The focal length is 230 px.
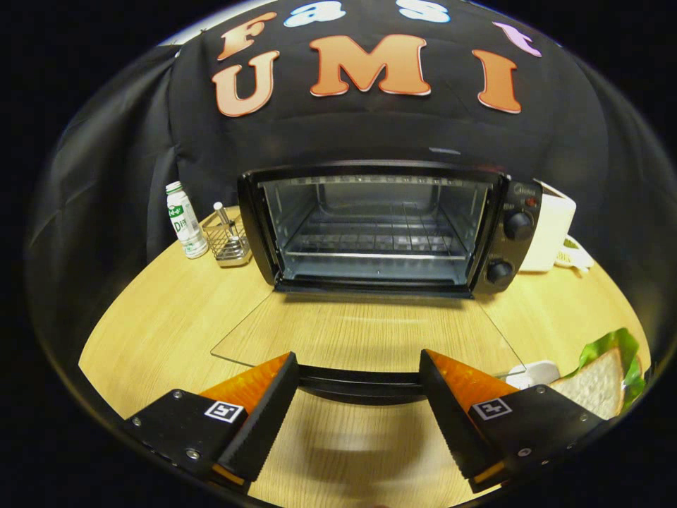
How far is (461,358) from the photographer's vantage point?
7.73 inches

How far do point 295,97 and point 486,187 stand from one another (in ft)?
2.149

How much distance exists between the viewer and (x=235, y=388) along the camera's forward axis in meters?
0.089

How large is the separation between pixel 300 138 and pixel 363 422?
76.0cm

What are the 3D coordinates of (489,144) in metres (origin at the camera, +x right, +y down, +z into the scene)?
(0.437, -0.381, 0.503)

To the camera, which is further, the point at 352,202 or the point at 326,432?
the point at 352,202

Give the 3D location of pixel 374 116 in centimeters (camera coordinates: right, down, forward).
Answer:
(9.1, -45.1, 54.0)

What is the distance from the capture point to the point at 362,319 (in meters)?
0.264

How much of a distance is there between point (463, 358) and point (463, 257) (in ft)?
0.442

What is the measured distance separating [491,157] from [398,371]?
2.289 feet

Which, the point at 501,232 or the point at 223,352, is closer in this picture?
the point at 501,232

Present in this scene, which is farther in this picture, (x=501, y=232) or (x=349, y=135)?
(x=349, y=135)

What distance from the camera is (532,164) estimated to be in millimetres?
487

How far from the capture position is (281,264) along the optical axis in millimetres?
282

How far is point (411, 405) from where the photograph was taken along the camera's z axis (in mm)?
160

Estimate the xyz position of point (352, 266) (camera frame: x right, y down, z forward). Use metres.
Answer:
(0.018, 0.018, 0.294)

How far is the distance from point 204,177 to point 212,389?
0.945 m

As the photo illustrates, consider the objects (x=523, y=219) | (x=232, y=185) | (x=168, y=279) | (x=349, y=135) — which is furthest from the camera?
(x=232, y=185)

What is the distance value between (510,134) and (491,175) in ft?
1.867

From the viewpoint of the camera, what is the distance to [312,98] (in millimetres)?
535

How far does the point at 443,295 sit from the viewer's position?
0.809 ft

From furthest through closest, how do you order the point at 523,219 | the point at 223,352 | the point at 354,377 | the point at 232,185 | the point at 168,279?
the point at 232,185 → the point at 168,279 → the point at 223,352 → the point at 523,219 → the point at 354,377

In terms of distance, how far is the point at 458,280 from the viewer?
10.18 inches
